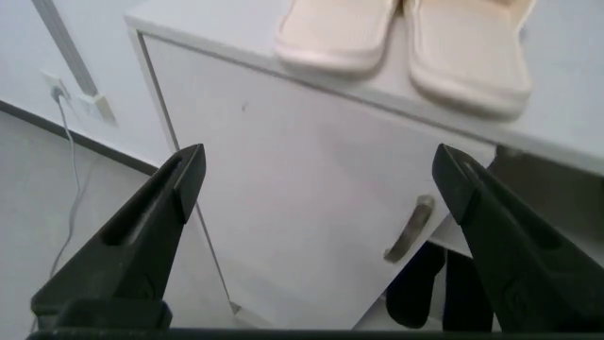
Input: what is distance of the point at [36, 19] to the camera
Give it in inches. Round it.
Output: Around 31in.
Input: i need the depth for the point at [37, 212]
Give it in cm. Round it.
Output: 102cm from the camera.
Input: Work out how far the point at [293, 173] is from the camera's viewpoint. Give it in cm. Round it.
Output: The depth is 30cm.
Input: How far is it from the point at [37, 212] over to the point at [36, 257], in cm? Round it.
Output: roughly 17cm
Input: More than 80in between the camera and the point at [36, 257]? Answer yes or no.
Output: No
